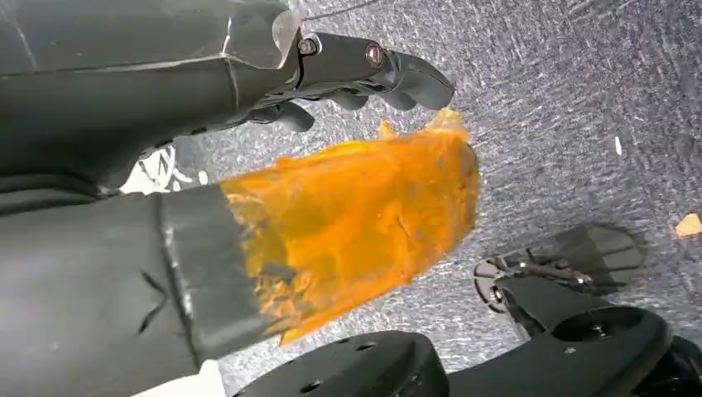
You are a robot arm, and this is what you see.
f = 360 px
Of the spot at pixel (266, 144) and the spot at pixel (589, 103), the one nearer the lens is the spot at pixel (589, 103).
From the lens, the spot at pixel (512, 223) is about 50.1 cm away.
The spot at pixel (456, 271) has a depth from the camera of 56.3 cm.
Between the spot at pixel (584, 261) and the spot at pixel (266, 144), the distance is 63.5 cm.
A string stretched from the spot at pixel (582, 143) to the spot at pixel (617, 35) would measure 12.5 cm.
